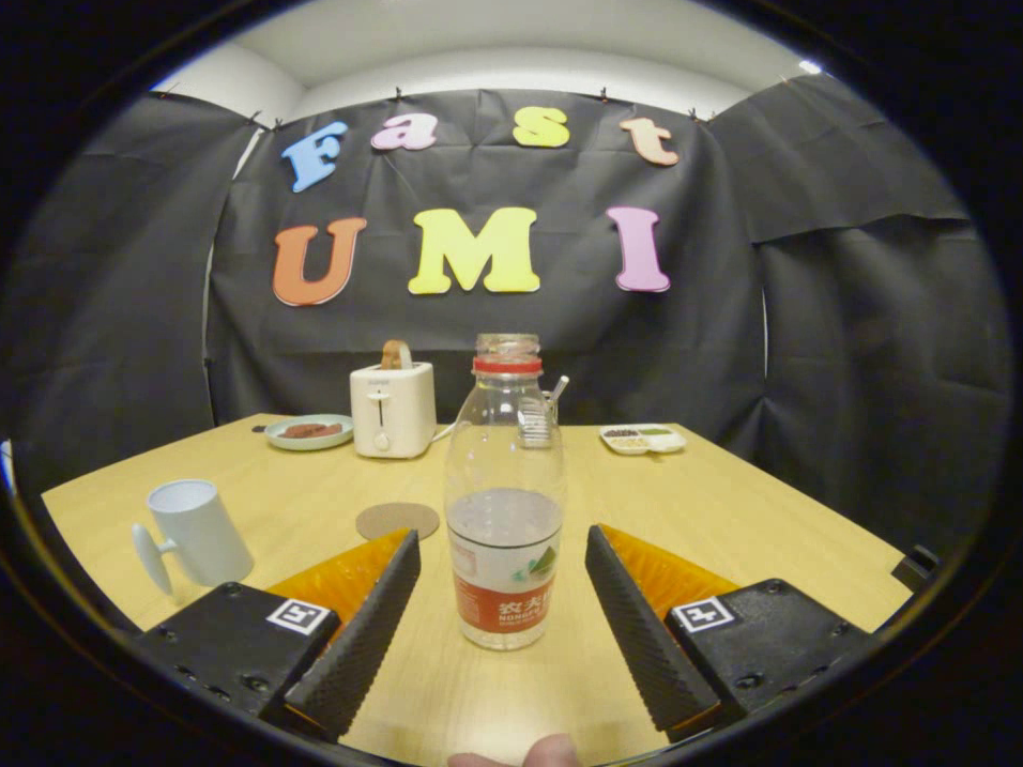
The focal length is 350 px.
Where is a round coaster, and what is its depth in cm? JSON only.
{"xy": [388, 517], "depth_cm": 38.2}
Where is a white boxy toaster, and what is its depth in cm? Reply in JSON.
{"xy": [388, 390], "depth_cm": 55.0}
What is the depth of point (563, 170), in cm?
84.3
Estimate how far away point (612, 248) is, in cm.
83.2
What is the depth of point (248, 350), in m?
0.904
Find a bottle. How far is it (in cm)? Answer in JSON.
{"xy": [503, 471], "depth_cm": 16.0}
